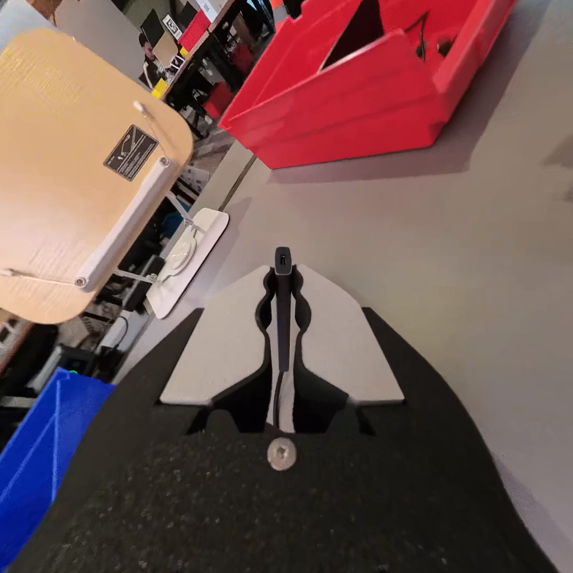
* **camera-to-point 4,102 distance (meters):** 0.295
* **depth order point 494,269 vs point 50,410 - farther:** point 50,410
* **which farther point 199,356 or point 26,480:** point 26,480
